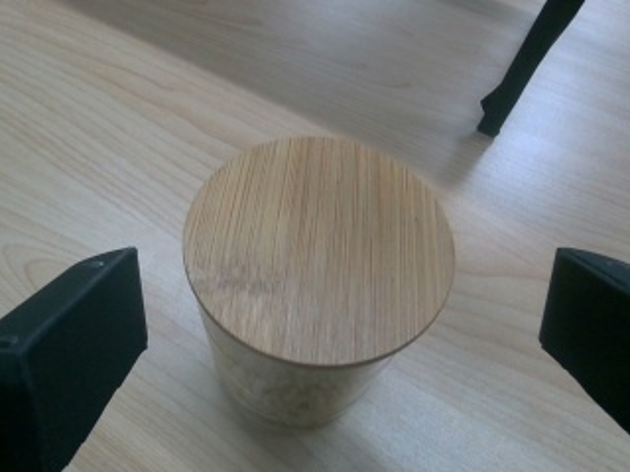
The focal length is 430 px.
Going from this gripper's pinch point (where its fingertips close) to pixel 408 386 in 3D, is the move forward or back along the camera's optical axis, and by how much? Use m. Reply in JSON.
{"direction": "forward", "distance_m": 0.063}

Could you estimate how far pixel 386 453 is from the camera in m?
0.162

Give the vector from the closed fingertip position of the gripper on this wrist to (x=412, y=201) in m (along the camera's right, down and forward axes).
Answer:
(0.019, -0.016, 0.001)

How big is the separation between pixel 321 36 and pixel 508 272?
20.5 cm

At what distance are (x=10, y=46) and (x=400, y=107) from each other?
252 millimetres

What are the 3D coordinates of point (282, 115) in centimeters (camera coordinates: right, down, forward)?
(-1.9, -7.2, 25.4)

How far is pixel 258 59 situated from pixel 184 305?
176 mm

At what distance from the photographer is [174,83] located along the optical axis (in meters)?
0.262

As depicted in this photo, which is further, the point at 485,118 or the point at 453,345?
the point at 485,118

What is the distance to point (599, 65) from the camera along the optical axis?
31.2 centimetres

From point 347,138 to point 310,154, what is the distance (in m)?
0.132

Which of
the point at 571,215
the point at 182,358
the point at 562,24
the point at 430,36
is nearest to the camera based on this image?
the point at 182,358

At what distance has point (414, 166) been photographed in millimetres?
240

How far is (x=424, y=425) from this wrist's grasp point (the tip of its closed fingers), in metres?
0.095

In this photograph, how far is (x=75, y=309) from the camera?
0.222ft

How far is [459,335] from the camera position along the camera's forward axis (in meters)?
0.190

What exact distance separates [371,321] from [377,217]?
2.9 cm

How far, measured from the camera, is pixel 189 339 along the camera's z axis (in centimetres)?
17.9

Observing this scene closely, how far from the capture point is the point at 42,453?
0.195 ft

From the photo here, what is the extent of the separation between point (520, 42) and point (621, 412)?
31.8 centimetres

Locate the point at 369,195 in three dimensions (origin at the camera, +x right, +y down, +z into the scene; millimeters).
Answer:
(14, -11, 113)

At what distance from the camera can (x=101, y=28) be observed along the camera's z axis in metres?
0.286

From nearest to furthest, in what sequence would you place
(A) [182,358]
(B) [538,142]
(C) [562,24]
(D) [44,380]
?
(D) [44,380]
(A) [182,358]
(C) [562,24]
(B) [538,142]

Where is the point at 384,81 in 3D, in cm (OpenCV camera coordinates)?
(4.6, -10.1, 28.0)

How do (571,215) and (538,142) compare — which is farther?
(538,142)

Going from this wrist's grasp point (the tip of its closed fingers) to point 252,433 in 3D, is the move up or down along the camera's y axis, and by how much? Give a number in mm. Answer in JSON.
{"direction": "down", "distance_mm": 68}
